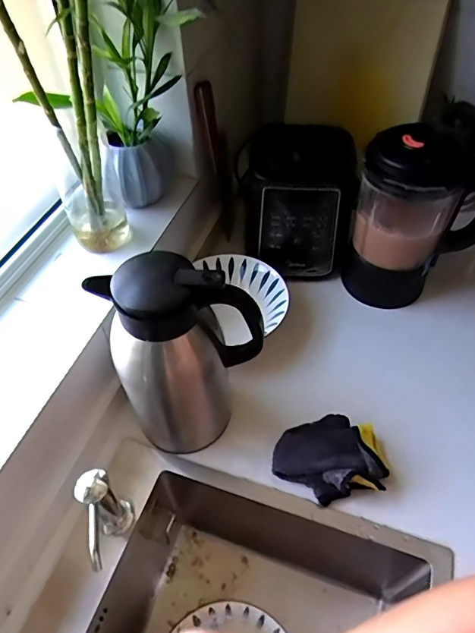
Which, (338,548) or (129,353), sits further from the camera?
(338,548)

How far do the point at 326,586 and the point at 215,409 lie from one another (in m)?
0.34

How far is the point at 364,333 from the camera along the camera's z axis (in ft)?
2.71

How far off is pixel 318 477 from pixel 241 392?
0.802 feet

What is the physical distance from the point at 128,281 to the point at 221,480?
1.018 ft

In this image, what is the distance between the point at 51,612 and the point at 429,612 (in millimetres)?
757

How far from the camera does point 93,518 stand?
48.7 centimetres

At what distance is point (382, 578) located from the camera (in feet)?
2.18

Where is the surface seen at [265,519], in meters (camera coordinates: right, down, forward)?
(0.038, 0.274, 0.621)

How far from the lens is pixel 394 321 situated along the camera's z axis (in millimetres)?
807

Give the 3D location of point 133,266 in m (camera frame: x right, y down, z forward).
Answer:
(-0.107, -0.051, 0.475)

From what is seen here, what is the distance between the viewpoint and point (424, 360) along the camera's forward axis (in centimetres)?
80.4

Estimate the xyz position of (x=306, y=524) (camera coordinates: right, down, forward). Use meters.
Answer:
(0.088, 0.267, 0.590)

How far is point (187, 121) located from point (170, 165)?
2.84 inches

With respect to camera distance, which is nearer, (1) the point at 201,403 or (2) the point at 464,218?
(1) the point at 201,403

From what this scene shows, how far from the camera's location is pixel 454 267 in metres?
0.96

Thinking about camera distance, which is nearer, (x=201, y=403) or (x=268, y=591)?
(x=201, y=403)

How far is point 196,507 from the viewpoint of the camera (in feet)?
2.24

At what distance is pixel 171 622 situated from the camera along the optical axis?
689mm

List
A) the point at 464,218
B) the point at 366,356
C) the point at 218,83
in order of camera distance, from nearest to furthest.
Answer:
the point at 464,218, the point at 366,356, the point at 218,83

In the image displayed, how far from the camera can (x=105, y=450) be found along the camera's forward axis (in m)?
0.71

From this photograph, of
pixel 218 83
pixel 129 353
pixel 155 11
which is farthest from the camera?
pixel 218 83

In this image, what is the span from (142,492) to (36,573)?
15.2cm
